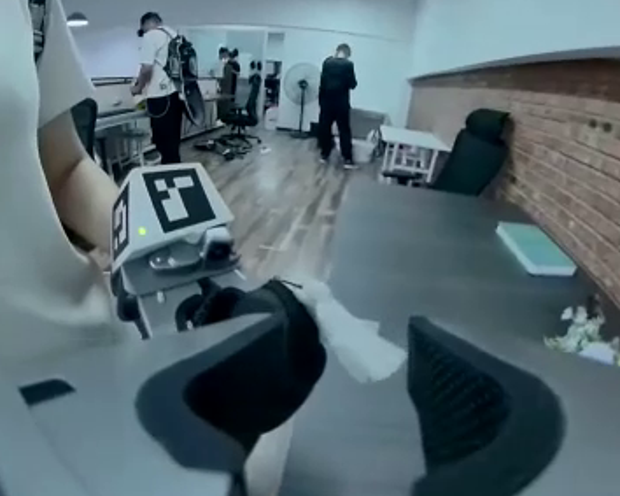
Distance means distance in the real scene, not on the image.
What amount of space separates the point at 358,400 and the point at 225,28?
223.38 inches

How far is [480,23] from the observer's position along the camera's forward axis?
3.396 feet

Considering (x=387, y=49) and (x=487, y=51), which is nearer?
(x=487, y=51)

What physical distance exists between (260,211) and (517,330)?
7.055ft

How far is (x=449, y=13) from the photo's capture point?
1570 millimetres

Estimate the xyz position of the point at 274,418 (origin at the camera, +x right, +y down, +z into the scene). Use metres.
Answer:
(-0.015, 0.064, 0.095)

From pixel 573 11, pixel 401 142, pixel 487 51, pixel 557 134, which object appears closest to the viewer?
pixel 573 11

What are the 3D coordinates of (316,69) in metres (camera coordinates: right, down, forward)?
(0.024, -3.273, 4.157)

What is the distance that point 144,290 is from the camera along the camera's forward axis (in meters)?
0.180

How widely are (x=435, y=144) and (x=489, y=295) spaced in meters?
1.900

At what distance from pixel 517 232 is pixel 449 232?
0.814 feet

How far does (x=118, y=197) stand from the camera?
197mm

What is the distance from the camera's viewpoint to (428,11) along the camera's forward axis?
233.3 cm

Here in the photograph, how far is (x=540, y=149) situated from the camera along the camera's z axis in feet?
2.653

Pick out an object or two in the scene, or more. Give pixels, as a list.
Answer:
- white cloth [352,333]

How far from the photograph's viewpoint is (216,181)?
9.188ft

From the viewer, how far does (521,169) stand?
950 millimetres

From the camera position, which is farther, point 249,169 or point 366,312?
point 249,169
